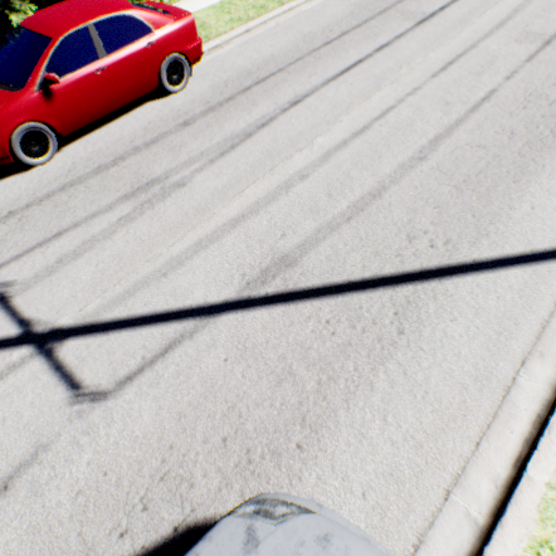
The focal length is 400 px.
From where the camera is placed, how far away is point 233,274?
486 centimetres

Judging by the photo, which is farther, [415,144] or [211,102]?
[211,102]

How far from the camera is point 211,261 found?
16.5 feet

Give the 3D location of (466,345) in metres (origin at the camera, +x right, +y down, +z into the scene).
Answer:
(1.87, 0.67, 4.06)

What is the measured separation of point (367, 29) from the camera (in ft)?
31.0

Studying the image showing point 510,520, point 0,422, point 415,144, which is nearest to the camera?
point 510,520

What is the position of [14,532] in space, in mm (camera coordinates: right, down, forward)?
(-2162, 2089, 3227)

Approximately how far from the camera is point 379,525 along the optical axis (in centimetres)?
312

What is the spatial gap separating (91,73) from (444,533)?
781 cm

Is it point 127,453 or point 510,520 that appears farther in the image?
point 127,453

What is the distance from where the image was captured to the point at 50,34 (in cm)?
638

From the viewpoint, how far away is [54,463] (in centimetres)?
356

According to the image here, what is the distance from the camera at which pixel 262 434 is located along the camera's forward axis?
362 cm

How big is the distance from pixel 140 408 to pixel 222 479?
1.07 m

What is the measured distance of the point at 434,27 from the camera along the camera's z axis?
9.21 metres

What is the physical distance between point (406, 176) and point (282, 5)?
25.3 ft

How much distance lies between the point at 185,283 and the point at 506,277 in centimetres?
368

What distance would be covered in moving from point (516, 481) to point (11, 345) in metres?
5.08

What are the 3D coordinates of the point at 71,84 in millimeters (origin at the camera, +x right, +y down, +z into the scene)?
(-3393, -3154, 6521)

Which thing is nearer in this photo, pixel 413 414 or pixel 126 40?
pixel 413 414

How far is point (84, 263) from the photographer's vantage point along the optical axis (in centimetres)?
517

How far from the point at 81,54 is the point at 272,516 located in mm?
7281

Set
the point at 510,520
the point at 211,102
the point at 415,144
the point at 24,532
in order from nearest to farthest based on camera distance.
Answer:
the point at 510,520
the point at 24,532
the point at 415,144
the point at 211,102
